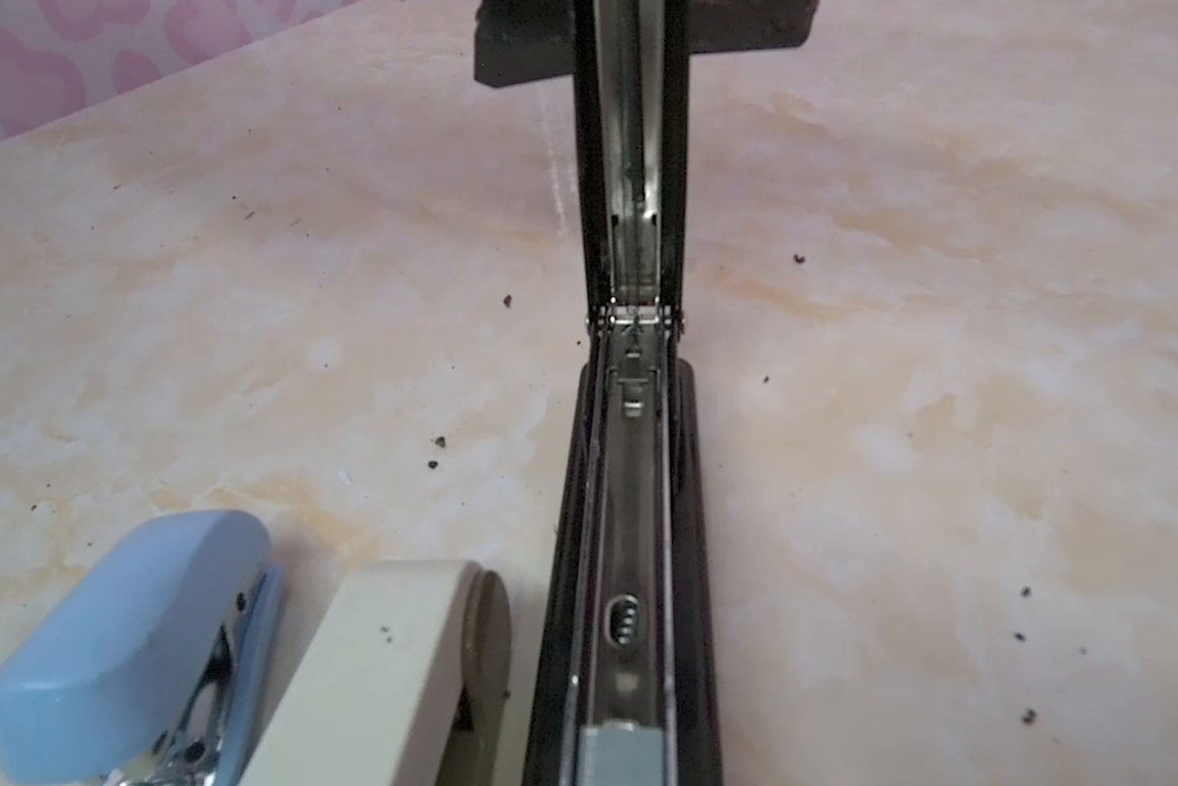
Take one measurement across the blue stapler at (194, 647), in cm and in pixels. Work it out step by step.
Actual span ≈ 5.8 cm
Endpoints: (74, 781), (271, 562)
Span in the image = √((271 − 74)² + (781 − 562)²) = 295 px
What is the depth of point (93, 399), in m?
0.225
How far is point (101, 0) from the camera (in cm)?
47.8
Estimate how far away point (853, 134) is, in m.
0.287
